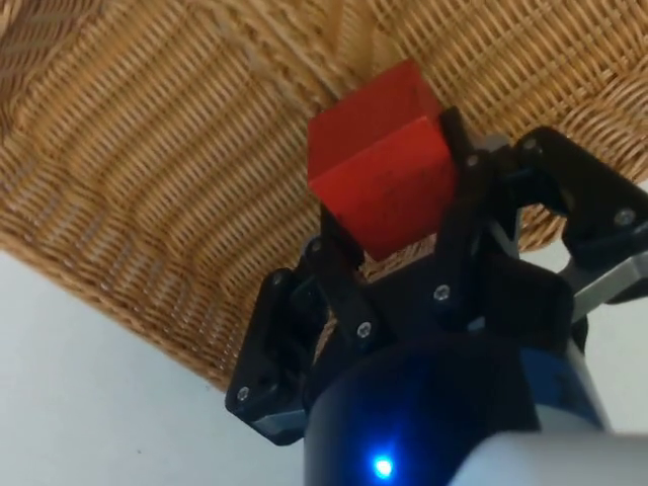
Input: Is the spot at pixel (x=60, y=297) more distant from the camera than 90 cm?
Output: No.
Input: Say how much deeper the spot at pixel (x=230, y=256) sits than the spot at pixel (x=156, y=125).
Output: 5.8 cm.
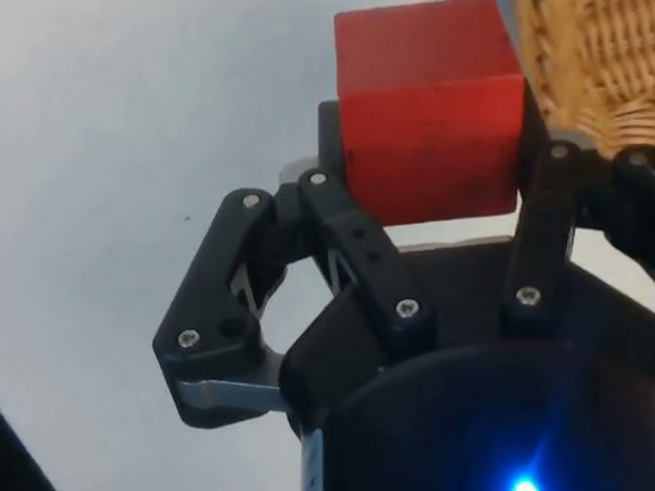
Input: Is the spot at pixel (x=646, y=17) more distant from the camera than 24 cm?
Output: Yes.
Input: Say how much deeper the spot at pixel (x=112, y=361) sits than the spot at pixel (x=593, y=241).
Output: 7.8 cm.
